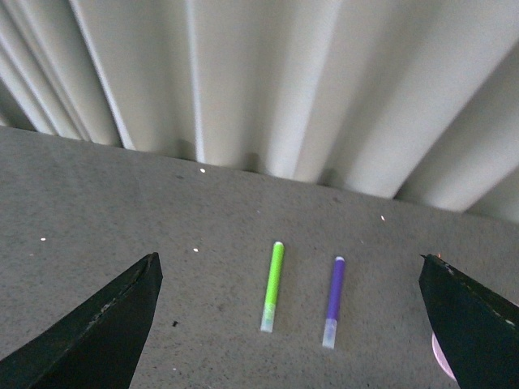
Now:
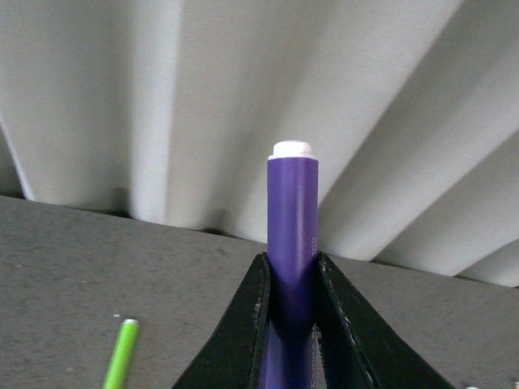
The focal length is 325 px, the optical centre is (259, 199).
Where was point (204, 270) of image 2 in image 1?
[324, 213]
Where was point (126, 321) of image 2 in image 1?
[276, 243]
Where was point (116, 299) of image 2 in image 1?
[266, 229]
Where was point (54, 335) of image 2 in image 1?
[234, 249]
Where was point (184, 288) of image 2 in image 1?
[311, 225]
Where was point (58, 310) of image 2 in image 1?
[233, 234]
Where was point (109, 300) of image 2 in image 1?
[262, 230]
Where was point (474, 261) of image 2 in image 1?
out of view
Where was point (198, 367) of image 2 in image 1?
on the gripper
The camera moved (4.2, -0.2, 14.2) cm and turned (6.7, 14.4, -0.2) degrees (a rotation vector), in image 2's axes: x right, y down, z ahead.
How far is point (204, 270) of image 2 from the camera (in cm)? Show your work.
Same point in image 1: (324, 213)
Lens distortion: small
Corrected for the turn = (324, 213) rotated by (-6.7, -14.4, 0.2) degrees = (242, 251)
Parallax in x = 242 - 204 = 38 px
Pixels from centre = 242 - 259 = -17 px
Depth = (focal length * move right - pixels from centre * move ahead) / parallax = (325 * 4.2 - (-17) * 14.2) / 38 = (1365 - (-241.4)) / 38 = 1606.4 / 38 = 42.3 cm
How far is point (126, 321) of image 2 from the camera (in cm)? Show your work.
Same point in image 1: (276, 243)
Lens distortion: small
Corrected for the turn = (276, 243) rotated by (-6.7, -14.4, 0.2) degrees = (193, 284)
Parallax in x = 193 - 126 = 67 px
Pixels from centre = 193 - 259 = -66 px
Depth = (focal length * move right - pixels from centre * move ahead) / parallax = (325 * 4.2 - (-66) * 14.2) / 67 = (1365 - (-937.2)) / 67 = 2302.2 / 67 = 34.4 cm
